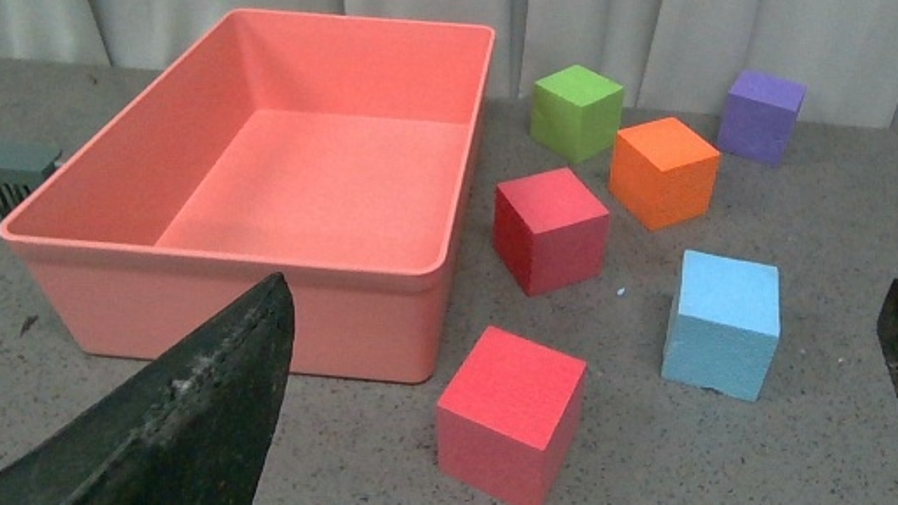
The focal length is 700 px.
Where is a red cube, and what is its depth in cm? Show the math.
Location: (507, 409)
Edges: (477, 487), (537, 345)
Size in pixels = √((537 - 477)² + (487 - 345)²) = 154 px
Physical size ≈ 7.9 cm
Depth = focal length · physical size / size in pixels = 700 · 7.9 / 154 = 35.9 cm
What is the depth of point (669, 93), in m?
0.720
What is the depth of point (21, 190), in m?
0.562
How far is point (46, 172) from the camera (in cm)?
56.0
